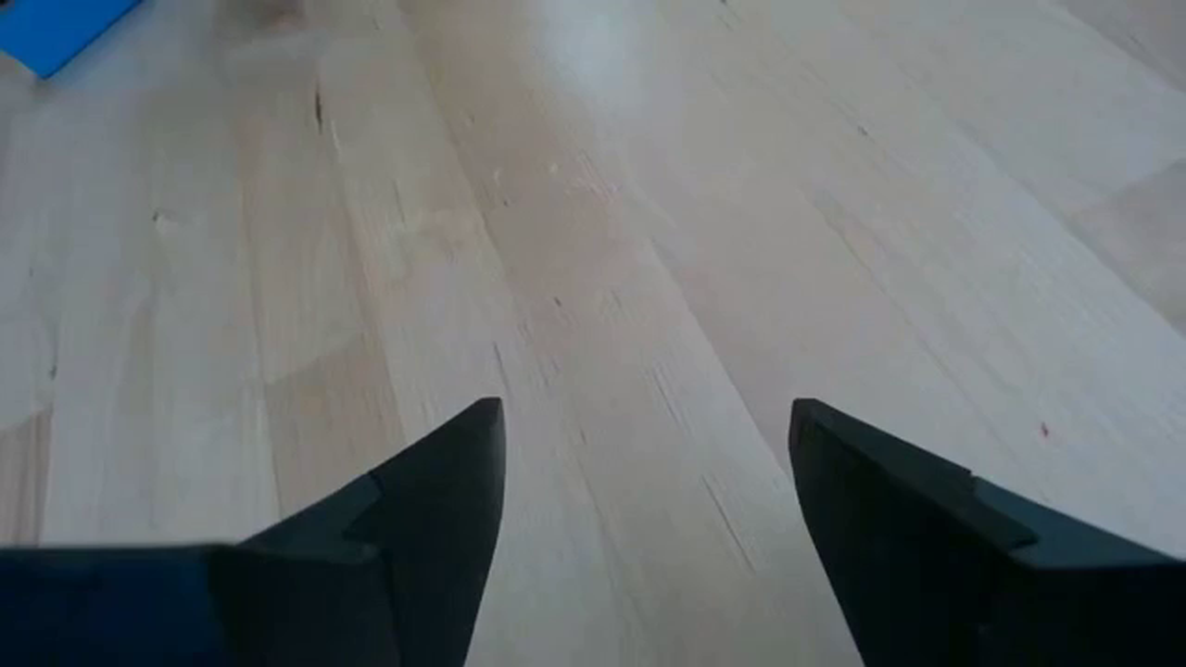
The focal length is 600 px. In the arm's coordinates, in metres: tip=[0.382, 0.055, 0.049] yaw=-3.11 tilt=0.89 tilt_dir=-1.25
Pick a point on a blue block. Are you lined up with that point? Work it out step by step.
Blue block: at (50, 28)
Spot straight below the gripper: (699, 492)
Gap right in the image ≈ -0.342 m
Gap up in the image ≈ 0.276 m
Image right, in the arm's axes = (cos(yaw), sin(yaw)) = (cos(-3.11), sin(-3.11)) = (-1.000, -0.032)
Image up, in the arm's axes = (-sin(yaw), cos(yaw)) = (0.032, -1.000)
Move = gap right × image right + gap up × image up = -0.342 × (-1.000, -0.032) + 0.276 × (0.032, -1.000) = (0.351, -0.265) m
Goal = tip + move = (0.382, 0.055) + (0.351, -0.265) = (0.733, -0.210) m
Length of the move = √(0.351² + (-0.265)²) = 0.440 m
Lined up (within 0.02 m)? 0.440 ≥ 0.02, so no
